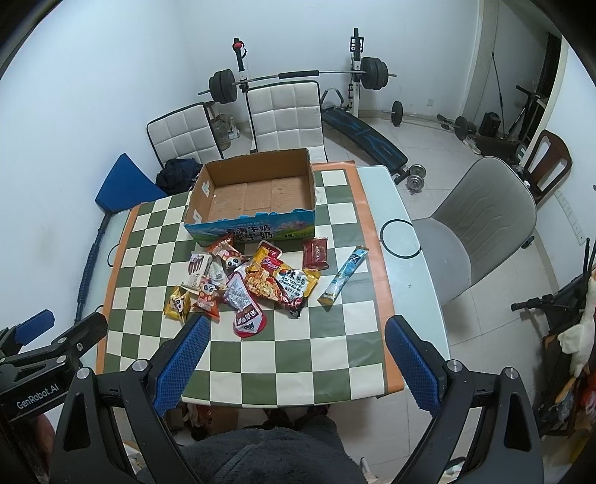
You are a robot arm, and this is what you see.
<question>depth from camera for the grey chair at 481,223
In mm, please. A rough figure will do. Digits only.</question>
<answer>764</answer>
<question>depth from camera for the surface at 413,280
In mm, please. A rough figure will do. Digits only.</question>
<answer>642</answer>
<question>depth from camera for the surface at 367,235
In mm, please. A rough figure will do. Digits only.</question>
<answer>688</answer>
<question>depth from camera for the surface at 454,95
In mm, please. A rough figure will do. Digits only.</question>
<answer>1780</answer>
